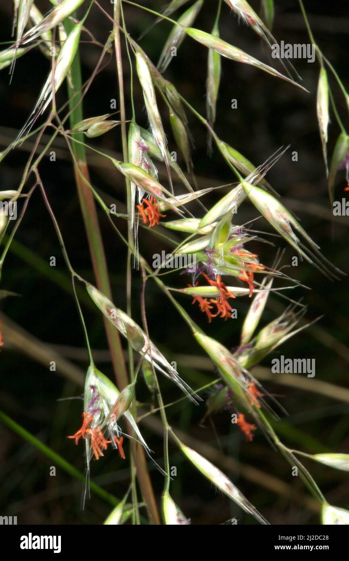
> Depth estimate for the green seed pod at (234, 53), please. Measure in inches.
I'd say 2.5 inches.
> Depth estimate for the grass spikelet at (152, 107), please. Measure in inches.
I'd say 2.6 inches.
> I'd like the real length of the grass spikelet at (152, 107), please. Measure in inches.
It's 0.5 inches long.
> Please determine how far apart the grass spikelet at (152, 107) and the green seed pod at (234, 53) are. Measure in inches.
Roughly 0.4 inches in a straight line.
